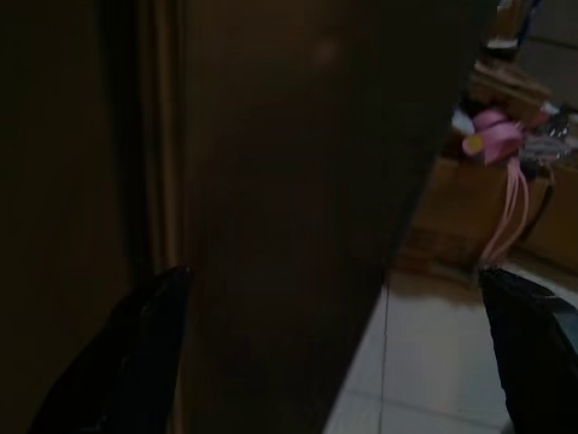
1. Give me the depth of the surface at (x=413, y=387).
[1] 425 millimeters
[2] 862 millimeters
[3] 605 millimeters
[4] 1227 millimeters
[2]
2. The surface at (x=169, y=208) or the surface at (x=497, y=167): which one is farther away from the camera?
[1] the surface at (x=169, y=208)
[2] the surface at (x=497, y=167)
[2]
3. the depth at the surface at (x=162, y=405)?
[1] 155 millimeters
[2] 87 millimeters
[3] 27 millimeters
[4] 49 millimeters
[2]
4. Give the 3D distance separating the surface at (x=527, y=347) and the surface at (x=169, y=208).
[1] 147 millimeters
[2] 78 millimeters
[2]
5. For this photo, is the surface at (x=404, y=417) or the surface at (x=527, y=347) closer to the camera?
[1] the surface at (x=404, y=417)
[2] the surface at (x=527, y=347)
[2]
